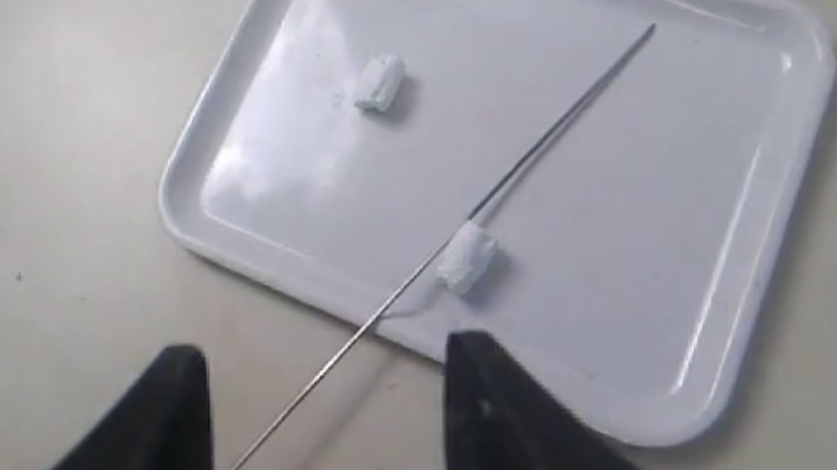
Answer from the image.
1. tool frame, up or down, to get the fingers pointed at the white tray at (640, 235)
down
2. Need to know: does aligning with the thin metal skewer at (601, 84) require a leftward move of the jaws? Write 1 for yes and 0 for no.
0
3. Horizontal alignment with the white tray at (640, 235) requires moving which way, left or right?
right
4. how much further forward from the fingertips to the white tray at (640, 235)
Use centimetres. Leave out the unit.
23
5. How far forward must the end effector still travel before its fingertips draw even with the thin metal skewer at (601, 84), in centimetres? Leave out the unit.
28
